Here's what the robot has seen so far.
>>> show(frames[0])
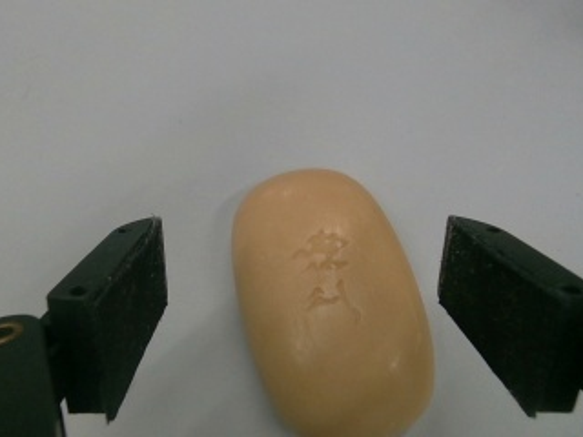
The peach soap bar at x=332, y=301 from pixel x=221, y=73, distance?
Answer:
In the real scene, the peach soap bar at x=332, y=301 and pixel x=221, y=73 are separated by 13.1 centimeters, point to point.
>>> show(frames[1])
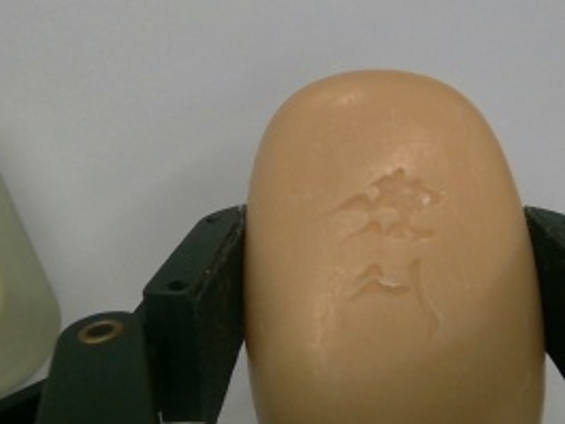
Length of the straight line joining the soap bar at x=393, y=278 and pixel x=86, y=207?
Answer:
The vector from the soap bar at x=393, y=278 to pixel x=86, y=207 has a length of 16.3 centimeters.
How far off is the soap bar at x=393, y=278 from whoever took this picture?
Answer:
Looking through the camera, the soap bar at x=393, y=278 is about 7.4 centimeters away.
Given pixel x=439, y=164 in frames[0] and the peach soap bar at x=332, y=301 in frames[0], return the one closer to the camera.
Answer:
Between the peach soap bar at x=332, y=301 in frames[0] and pixel x=439, y=164 in frames[0], the nearer to the camera turns out to be the peach soap bar at x=332, y=301 in frames[0].
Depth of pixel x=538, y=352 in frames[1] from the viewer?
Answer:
The z-distance from the camera to pixel x=538, y=352 in frames[1] is 7.7 centimeters.
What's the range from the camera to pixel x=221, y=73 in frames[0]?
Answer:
Pixel x=221, y=73 in frames[0] lies at roughly 19.5 centimeters from the camera.
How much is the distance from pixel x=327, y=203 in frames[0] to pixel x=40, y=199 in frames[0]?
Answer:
The 3D distance between pixel x=327, y=203 in frames[0] and pixel x=40, y=199 in frames[0] comes to 12.1 centimeters.
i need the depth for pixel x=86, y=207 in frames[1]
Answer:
Measured from the camera, pixel x=86, y=207 in frames[1] is 20.3 centimeters away.
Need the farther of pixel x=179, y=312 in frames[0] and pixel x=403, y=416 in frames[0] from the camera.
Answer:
Of pixel x=179, y=312 in frames[0] and pixel x=403, y=416 in frames[0], the one farther from the camera is pixel x=179, y=312 in frames[0].
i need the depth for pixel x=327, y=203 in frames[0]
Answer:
The distance between the lens and pixel x=327, y=203 in frames[0] is 13.9 centimeters.
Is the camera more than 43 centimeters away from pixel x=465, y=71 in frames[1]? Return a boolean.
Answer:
false
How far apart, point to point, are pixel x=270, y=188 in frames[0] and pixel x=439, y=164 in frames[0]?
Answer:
Measured point to point, pixel x=270, y=188 in frames[0] and pixel x=439, y=164 in frames[0] are 7.9 centimeters apart.
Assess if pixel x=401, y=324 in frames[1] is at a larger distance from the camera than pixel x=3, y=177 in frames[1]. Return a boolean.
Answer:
false
